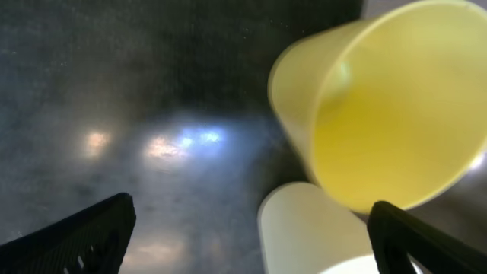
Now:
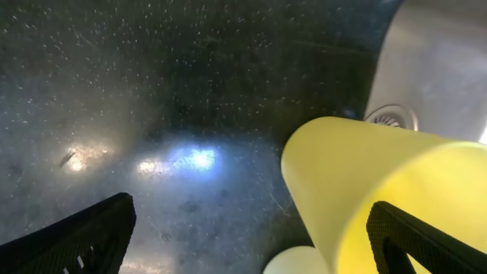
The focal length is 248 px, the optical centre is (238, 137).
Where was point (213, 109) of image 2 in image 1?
[195, 35]
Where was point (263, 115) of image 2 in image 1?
[248, 40]
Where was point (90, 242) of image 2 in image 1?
on the gripper
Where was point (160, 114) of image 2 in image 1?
[141, 40]
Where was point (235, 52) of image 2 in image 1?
out of view
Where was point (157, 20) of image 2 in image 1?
out of view
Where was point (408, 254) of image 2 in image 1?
on the gripper
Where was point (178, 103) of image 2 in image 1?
[159, 29]
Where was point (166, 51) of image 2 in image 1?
out of view
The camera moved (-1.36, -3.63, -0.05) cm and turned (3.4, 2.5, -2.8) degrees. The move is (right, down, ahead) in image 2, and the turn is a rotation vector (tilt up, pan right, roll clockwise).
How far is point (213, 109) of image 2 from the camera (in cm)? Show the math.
Match in image 1: (195, 35)
Lens distortion: small
Without the rotation = (195, 35) rotated by (-3.4, -2.5, 2.8) degrees = (189, 49)
Shift in y = 49 - 109 = -60 px
Pixels from centre = 49 - 137 = -88 px
Depth = (focal length * move down - pixels from centre * move ahead) / shift = (248 * (-3.63) - (-88) * (-0.05)) / (-60) = (-900.24 - 4.4) / (-60) = -904.64 / (-60) = 15.1 cm
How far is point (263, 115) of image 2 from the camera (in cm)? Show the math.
Match in image 1: (248, 40)
Lens distortion: small
Without the rotation = (248, 40) rotated by (-3.4, -2.5, 2.8) degrees = (241, 57)
Shift in y = 57 - 115 = -58 px
Pixels from centre = 57 - 137 = -80 px
Depth = (focal length * move down - pixels from centre * move ahead) / shift = (248 * (-3.63) - (-80) * (-0.05)) / (-58) = (-900.24 - 4) / (-58) = -904.24 / (-58) = 15.6 cm
